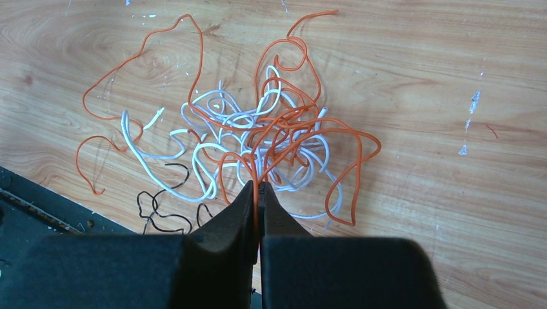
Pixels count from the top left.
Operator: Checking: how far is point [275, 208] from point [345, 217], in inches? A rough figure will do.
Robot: 4 in.
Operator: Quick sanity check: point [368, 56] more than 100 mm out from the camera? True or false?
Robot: True.
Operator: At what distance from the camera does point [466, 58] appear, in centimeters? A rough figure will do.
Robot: 18 cm.
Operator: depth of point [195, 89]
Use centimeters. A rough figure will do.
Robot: 25 cm.
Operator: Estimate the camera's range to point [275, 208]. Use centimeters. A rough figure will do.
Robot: 10 cm.
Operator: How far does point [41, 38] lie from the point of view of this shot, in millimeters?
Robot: 338 mm.
